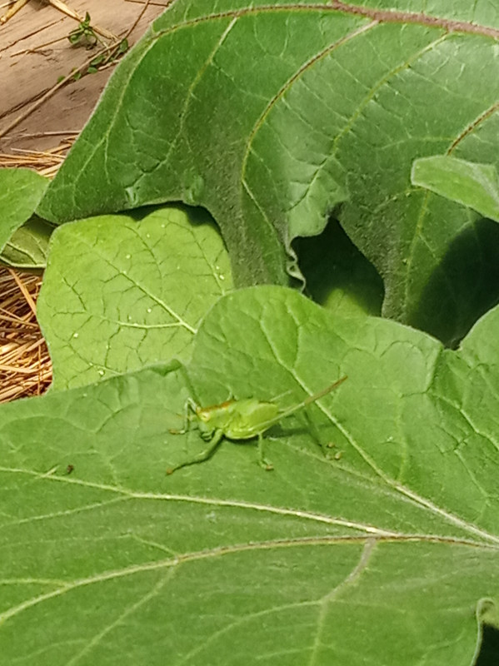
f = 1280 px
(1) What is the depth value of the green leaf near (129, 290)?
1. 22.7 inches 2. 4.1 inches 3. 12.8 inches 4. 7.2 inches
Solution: 3
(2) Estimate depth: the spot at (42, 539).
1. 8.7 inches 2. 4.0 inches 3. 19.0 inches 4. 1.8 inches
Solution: 1
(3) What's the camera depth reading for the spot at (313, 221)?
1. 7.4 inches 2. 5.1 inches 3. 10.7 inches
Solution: 3
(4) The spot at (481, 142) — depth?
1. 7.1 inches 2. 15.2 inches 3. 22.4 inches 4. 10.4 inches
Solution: 4
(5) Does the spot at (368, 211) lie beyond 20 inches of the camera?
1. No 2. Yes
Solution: 1
